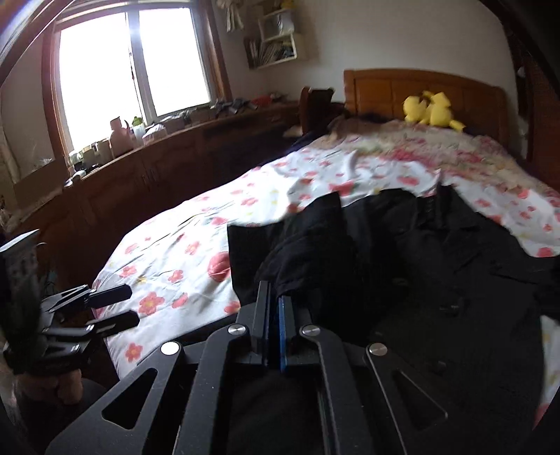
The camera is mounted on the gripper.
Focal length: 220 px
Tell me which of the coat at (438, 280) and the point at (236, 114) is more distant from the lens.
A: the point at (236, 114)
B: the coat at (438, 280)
A: the point at (236, 114)
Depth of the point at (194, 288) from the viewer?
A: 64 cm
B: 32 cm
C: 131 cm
B: 32 cm
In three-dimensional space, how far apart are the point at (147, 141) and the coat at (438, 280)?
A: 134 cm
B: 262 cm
A: 134 cm
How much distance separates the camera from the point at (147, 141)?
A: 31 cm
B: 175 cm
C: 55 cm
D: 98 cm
D: 98 cm
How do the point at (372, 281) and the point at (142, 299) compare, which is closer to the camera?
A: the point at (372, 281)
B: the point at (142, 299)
A: the point at (372, 281)
